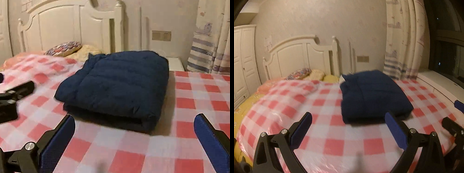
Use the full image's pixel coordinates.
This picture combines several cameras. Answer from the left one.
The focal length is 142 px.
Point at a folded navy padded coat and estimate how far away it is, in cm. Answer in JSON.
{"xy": [118, 85], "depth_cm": 28.3}
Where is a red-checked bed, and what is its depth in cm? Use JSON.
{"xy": [191, 154], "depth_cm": 21.9}
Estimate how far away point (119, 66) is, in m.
0.35
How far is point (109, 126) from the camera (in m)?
0.29
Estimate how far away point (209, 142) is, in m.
0.08
